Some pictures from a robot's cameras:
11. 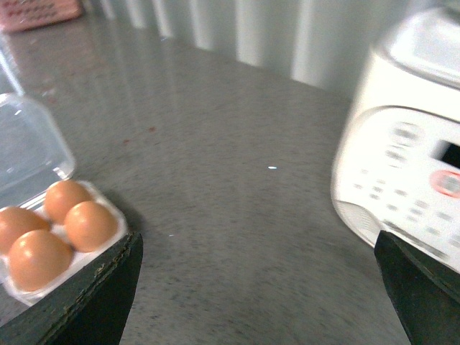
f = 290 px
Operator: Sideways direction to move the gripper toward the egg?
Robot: left
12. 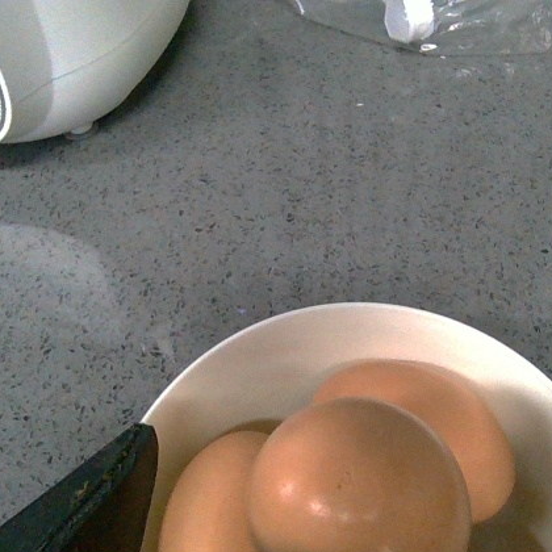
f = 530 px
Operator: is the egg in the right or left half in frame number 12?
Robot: right
